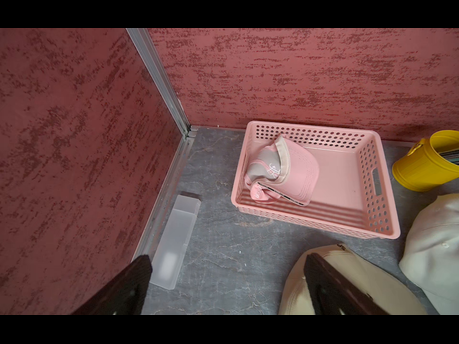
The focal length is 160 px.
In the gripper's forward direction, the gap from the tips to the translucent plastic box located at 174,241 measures 22.9 cm.
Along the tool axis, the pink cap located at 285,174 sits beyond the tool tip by 34.4 cm.
